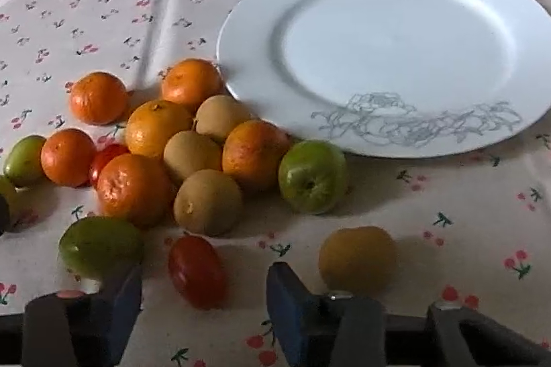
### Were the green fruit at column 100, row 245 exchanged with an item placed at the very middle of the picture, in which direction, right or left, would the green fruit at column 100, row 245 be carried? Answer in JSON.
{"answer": "right"}

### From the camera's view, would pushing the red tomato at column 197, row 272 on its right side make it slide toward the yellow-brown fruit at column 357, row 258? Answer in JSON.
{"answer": "no"}

